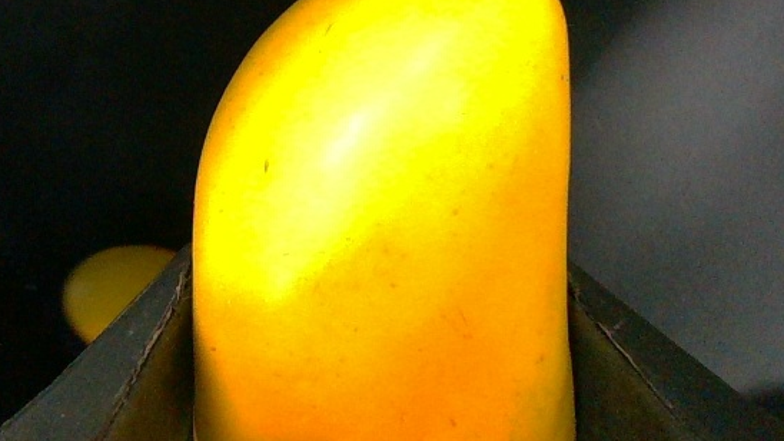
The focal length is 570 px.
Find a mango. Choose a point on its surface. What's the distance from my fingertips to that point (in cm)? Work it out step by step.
Where the fingertips would meet: at (371, 268), depth ~ 10.0 cm
Mango: at (391, 221), depth ~ 6.6 cm
Ahead = object depth - fingertip depth = 6.6 - 10.0 = -3.4 cm
Right of the fingertips ~ 0.0 cm
Down from the fingertips ~ -1.3 cm
Distance = sqrt(ahead**2 + right**2 + down**2) = sqrt((-3.4)**2 + 0.0**2 + (-1.3)**2) = 3.6 cm
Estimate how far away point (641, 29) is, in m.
0.216
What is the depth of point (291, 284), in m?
0.068
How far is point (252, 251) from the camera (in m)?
0.070
